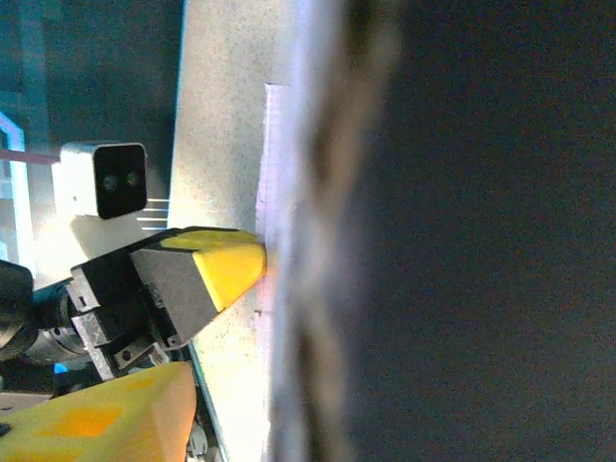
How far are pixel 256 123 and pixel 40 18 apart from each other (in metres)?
0.425

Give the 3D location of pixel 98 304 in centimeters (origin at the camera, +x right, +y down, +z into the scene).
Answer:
(-11.0, 3.9, 20.3)

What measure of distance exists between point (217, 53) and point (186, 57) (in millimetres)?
154

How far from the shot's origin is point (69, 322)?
9.63 inches

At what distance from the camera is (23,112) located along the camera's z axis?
0.547 meters

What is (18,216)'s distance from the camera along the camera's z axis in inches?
23.63

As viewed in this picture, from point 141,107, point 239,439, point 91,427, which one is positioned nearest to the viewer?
point 91,427

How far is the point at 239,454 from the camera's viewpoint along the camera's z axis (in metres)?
0.341

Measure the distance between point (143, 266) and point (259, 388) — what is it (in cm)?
14.1

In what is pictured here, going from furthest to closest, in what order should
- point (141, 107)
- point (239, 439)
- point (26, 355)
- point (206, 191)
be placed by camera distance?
point (141, 107) → point (206, 191) → point (239, 439) → point (26, 355)

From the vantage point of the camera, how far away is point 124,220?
0.799 ft

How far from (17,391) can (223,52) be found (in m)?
0.326

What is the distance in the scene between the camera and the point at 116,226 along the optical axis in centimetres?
24.0

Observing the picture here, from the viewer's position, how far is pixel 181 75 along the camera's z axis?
0.553 m

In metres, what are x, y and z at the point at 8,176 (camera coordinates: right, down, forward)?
(-0.442, -0.081, 0.572)

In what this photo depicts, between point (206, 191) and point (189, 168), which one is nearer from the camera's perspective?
point (206, 191)

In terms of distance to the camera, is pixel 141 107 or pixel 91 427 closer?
pixel 91 427

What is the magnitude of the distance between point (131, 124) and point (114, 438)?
0.642 meters

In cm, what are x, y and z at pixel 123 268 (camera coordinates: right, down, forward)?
(-10.4, 2.1, 21.9)

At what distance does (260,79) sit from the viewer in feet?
0.966

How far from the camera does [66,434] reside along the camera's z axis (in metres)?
0.067

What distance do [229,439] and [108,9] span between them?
0.572 m

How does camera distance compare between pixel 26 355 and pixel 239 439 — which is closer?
pixel 26 355
